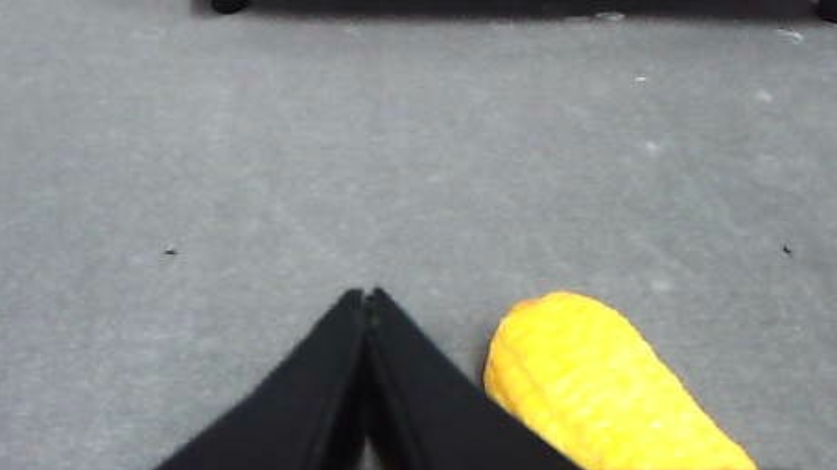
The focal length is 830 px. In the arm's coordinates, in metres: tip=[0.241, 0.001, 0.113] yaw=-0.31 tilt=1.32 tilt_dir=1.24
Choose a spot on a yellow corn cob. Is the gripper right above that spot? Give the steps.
Yellow corn cob: at (574, 369)
Spot straight below the gripper: below the picture
Gap right in the picture ≈ 0.056 m
Gap up in the picture ≈ 0.056 m
Picture right, in the arm's axes = (cos(yaw), sin(yaw)) = (cos(-0.31), sin(-0.31)) = (0.952, -0.305)
Picture up, in the arm's axes = (-sin(yaw), cos(yaw)) = (0.305, 0.952)
Move = gap right · picture right + gap up · picture up = 0.056 · (0.952, -0.305) + 0.056 · (0.305, 0.952) = (0.070, 0.036) m
Target = tip + move = (0.241, 0.001) + (0.070, 0.036) = (0.311, 0.037) m
Length of the move = √(0.070² + 0.036²) = 0.079 m
Lined up (within 0.02 m)? 0.079 ≥ 0.02, so no
